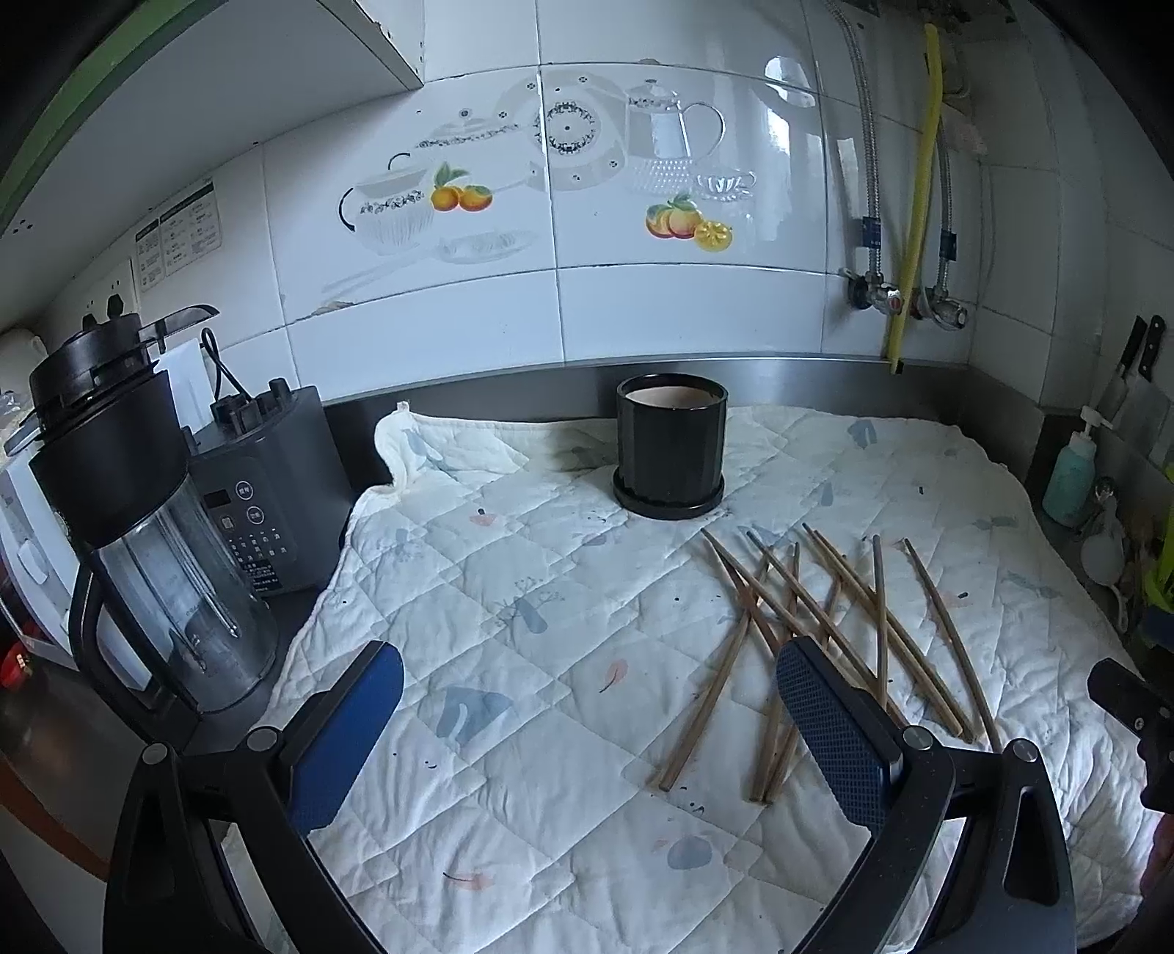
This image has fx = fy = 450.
Which is nearer in depth, the dark cylindrical cup or the white quilted cloth?
the white quilted cloth
To grasp the dark cylindrical cup, what opening width is needed? Give it in metres.
0.098 metres
